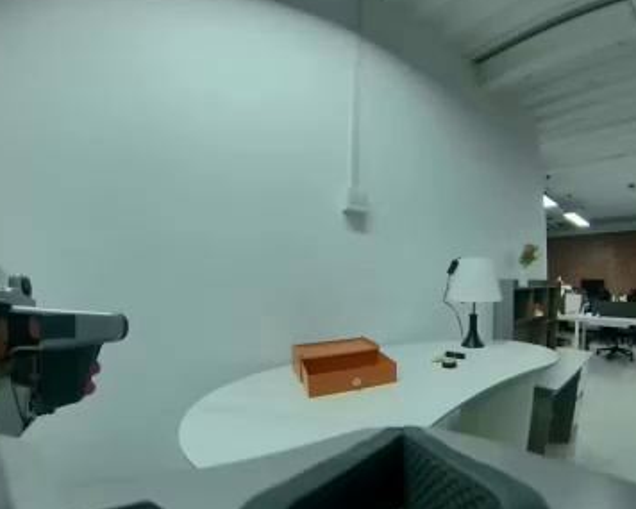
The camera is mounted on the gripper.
If you stretched a string from the spot at pixel 338,83 straight to the spot at pixel 329,108, how long would it be? In millimeters, please. Leave out the unit.
140
If you stretched a string from the spot at pixel 604,99 straight to the spot at pixel 510,275, how long would it be? In millimeters, please. Leave out the unit.
1883
If you stretched a string from the spot at pixel 427,177 straight to the spot at pixel 331,158, how long would it be? In millimeters, please. Leave out the unit.
512
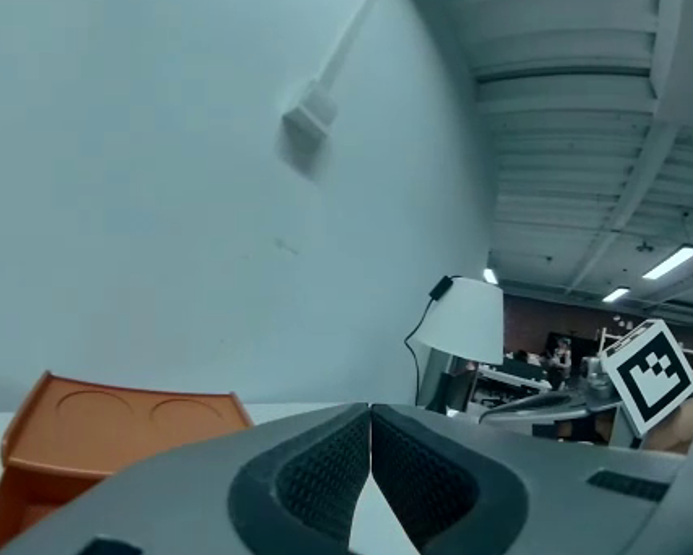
If you stretched a string from the spot at pixel 146,198 straight to the spot at pixel 292,109, how long would it be? In millimeters, please. Leave out the unit.
280
If you stretched a string from the spot at pixel 203,307 straight to the spot at pixel 255,297, how long would it be? In millimeters, please. Leave out the unit.
93
If you stretched a string from the spot at pixel 510,339 straight to the spot at pixel 529,250, how long would it be? In millimeters, please. Leave out the unit.
2121
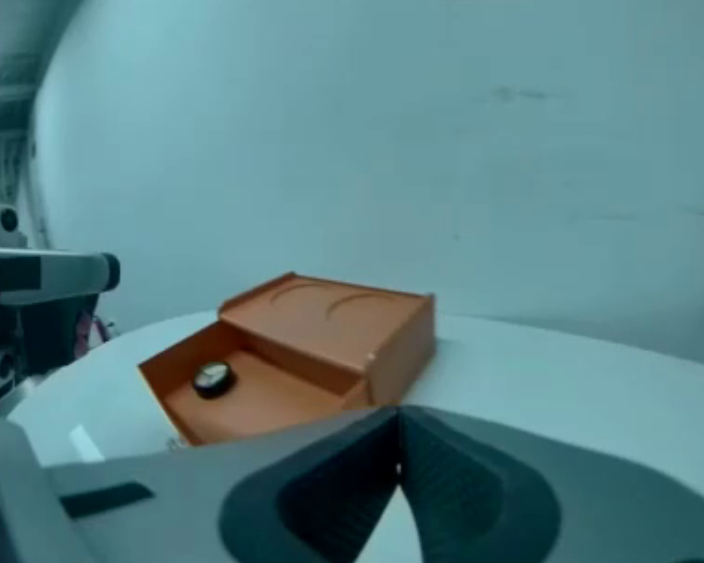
If you stretched a string from the spot at pixel 261,229 straight to the spot at pixel 597,213, how long would it be? In millimeters, please. Leave out the unit.
551
If you stretched a string from the spot at pixel 449,296 straight to the spot at pixel 268,270, how long would it be? In millimeters, please. Leave out the unit.
352
If you stretched a string from the spot at pixel 651,172 straight to the spot at pixel 575,386, how long would it be? In millimeters, please. Leave out the unit.
282
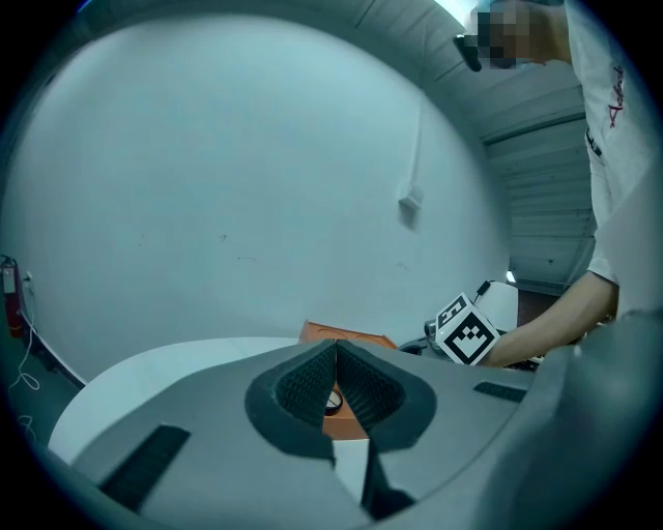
If you stretched a string from the spot at pixel 290,259 straight to the spot at pixel 383,190, how long would it be? In millimeters, please. Leave out the unit.
395
If you stretched a string from the spot at pixel 315,326 straight to the spot at pixel 461,337, how long would it be? In millimeters, please. Leave out the unit.
313
If you stretched a string from the spot at pixel 449,246 straight to the spot at pixel 212,158, how long would it be? In millimeters, please. Leave out the unit.
995
